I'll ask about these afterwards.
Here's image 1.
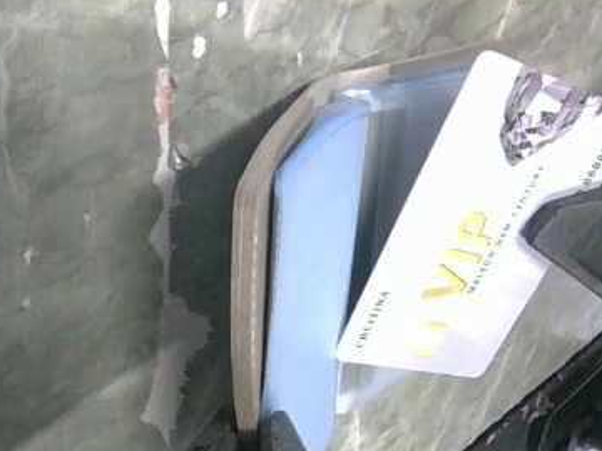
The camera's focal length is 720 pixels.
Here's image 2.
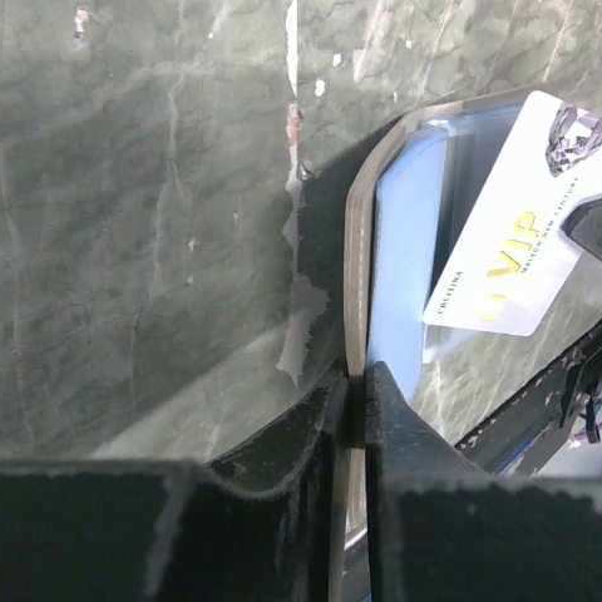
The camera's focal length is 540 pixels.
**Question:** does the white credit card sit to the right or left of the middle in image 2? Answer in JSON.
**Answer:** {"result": "right"}

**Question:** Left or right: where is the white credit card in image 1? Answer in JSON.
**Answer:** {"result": "right"}

